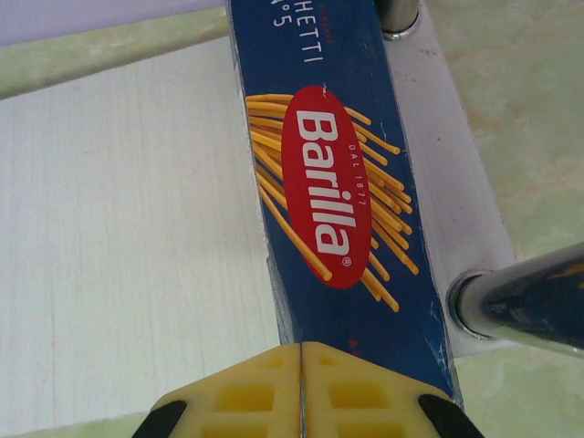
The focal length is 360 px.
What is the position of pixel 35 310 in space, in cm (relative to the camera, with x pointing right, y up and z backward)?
(-14.1, -4.9, -19.1)

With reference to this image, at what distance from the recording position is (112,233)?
0.195 meters

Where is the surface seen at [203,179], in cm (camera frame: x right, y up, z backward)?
(-5.0, 2.2, -19.4)

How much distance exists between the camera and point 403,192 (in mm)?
138

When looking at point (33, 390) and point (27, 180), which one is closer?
point (33, 390)

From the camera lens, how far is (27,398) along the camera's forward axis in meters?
0.180

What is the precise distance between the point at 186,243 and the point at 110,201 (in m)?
0.053

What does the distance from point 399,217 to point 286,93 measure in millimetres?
72

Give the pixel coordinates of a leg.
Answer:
(520, 301)

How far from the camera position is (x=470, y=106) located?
249 millimetres

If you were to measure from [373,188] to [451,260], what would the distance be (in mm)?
60

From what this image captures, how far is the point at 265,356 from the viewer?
0.268 ft

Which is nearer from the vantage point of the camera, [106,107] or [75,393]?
[75,393]

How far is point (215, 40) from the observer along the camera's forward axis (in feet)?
0.705

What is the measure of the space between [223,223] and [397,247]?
9.4 centimetres

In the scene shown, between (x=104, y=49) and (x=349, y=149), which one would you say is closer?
(x=349, y=149)

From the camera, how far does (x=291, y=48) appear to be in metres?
0.161

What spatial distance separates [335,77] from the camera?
15.4 centimetres
